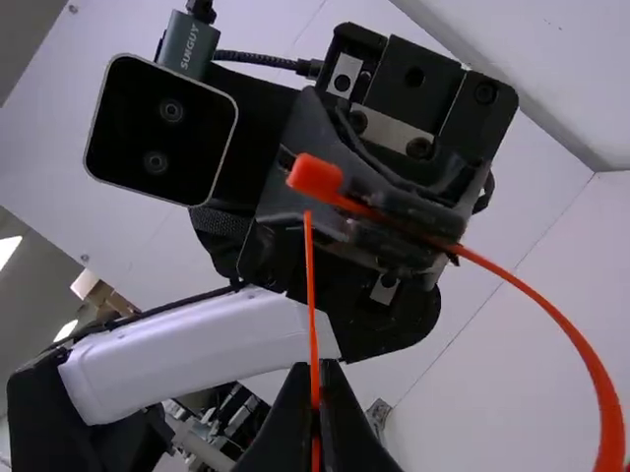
[INFO] depth reading for pixel (x=113, y=301): 276 cm.
[INFO] nearer item, pixel (x=1, y=318) vs pixel (x=103, y=385): Pixel (x=103, y=385).
[INFO] pixel (x=517, y=19) depth estimate: 57 cm.
[INFO] measured distance pixel (x=113, y=301) to pixel (x=408, y=26): 274 cm.
[INFO] pixel (x=436, y=362) z distance from camera: 77 cm.
[INFO] range to pixel (x=408, y=26): 71 cm.
[INFO] pixel (x=87, y=238) depth estimate: 77 cm.
